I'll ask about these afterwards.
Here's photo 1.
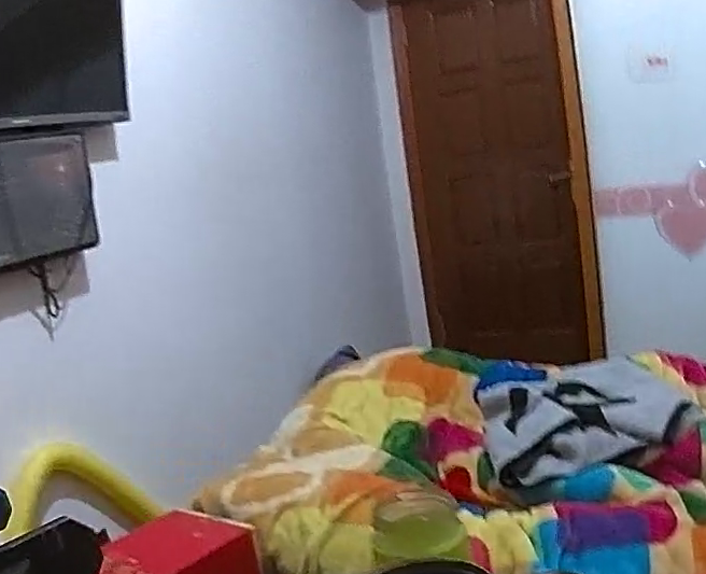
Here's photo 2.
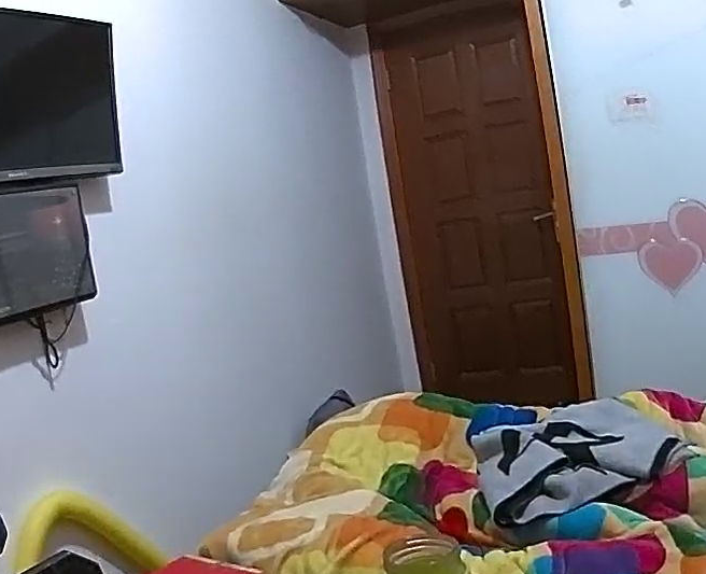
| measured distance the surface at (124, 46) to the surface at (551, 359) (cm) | 225 |
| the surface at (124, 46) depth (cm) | 189 |
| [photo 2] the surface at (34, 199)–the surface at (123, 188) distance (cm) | 40 |
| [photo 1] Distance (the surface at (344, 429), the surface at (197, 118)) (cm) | 128 |
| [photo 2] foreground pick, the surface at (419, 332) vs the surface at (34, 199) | surface at (34, 199) |
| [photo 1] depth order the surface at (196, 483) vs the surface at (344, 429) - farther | surface at (196, 483) |
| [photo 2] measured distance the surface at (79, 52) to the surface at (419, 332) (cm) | 218 |
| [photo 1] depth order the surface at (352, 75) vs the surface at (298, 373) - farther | surface at (352, 75) |
